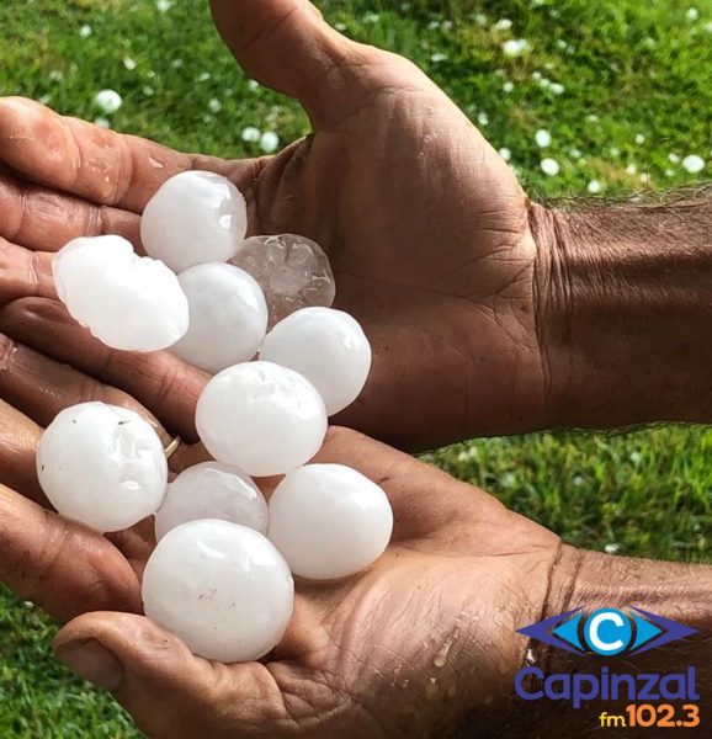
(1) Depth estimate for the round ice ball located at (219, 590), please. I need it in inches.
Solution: The depth is 17.3 in.
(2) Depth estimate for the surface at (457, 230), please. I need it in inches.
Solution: The depth is 22.5 in.
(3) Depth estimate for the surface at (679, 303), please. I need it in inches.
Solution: The depth is 22.6 in.
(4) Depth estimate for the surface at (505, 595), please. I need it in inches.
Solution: The depth is 18.5 in.
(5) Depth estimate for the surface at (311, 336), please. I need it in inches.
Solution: The depth is 20.2 in.
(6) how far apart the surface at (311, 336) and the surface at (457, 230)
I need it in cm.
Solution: Looks like 8.6 cm.
